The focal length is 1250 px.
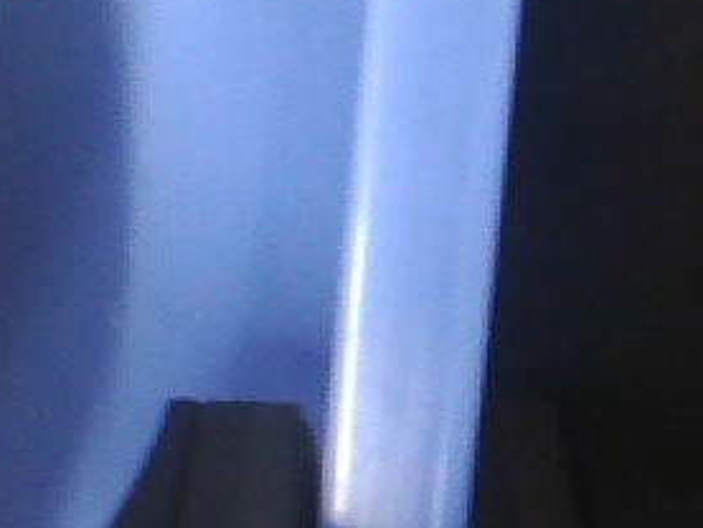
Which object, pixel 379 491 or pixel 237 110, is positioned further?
pixel 237 110

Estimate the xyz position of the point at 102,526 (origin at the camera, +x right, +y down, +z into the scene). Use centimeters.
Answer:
(-2.8, 3.0, 14.7)

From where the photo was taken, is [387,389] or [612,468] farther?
[612,468]

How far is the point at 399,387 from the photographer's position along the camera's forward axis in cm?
9.6

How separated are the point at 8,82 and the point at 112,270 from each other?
0.029 m

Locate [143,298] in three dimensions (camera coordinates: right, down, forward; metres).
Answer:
(-0.024, 0.004, 0.150)

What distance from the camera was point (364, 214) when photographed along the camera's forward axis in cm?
9.7

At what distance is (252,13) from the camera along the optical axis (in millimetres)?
145

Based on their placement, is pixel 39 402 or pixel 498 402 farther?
pixel 39 402

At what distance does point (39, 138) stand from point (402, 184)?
0.074 metres

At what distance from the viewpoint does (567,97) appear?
0.131m

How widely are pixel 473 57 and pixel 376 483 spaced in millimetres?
33

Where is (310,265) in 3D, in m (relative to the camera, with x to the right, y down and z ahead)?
(-0.005, 0.000, 0.141)

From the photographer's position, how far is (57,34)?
156mm

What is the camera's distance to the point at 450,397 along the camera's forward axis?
0.312ft

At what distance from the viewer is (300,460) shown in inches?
3.76

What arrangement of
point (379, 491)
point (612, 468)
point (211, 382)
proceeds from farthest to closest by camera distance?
point (211, 382), point (612, 468), point (379, 491)

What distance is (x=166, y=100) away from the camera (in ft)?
0.491

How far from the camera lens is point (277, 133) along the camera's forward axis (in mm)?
144

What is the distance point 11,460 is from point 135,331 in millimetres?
23

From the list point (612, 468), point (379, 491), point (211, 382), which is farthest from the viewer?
point (211, 382)

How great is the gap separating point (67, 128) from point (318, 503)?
7.7 centimetres
